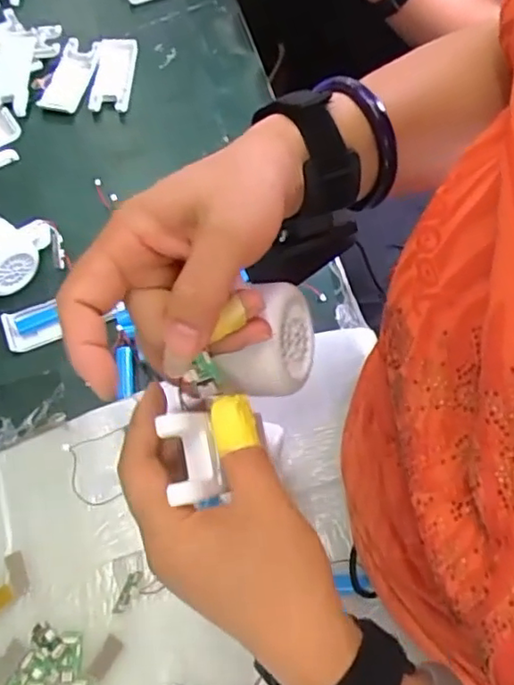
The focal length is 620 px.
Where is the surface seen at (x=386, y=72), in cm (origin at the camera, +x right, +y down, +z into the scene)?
(7.0, -14.6, 33.6)

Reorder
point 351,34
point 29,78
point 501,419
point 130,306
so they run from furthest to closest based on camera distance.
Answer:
point 351,34, point 29,78, point 130,306, point 501,419

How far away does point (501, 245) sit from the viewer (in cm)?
20.4

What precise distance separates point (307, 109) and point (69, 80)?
1.611 ft

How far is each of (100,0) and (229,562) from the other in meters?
0.791

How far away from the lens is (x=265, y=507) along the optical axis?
267 millimetres

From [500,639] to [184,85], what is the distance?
63.9cm

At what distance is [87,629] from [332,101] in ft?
1.271

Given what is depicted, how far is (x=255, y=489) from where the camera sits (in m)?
0.270

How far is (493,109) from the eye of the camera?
1.113 ft

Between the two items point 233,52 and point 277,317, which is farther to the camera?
point 233,52

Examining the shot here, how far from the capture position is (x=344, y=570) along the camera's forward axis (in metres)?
0.446

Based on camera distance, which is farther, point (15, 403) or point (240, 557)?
point (15, 403)

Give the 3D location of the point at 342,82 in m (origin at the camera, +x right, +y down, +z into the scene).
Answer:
(0.044, -0.136, 0.323)

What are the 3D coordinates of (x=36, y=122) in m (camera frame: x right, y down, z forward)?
(-0.237, -0.236, 0.664)

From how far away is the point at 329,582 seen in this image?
26.3 cm

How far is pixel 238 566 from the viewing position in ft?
0.849

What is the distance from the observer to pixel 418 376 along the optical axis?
0.834 feet

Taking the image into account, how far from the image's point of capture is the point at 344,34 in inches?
30.40

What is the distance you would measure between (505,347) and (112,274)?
0.503ft

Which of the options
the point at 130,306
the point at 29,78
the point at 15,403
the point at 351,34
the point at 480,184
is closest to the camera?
the point at 480,184

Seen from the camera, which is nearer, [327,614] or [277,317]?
[327,614]

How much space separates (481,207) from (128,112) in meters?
0.528
